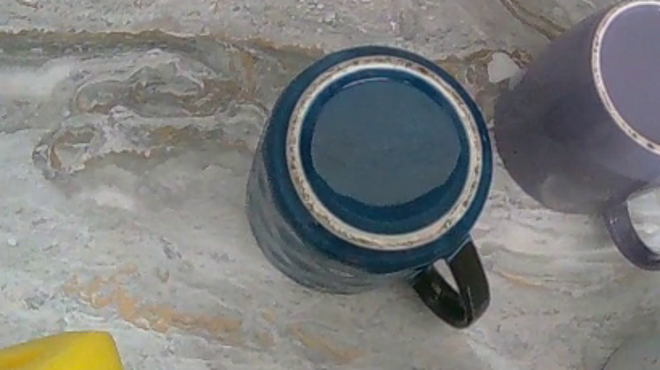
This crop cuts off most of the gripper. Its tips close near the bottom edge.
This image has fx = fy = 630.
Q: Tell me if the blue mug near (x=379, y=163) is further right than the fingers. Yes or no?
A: no
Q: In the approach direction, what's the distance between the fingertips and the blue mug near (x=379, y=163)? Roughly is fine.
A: That'd be 12 cm.
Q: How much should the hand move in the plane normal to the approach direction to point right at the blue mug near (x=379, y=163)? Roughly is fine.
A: Move 2 cm to the left and 3 cm down.
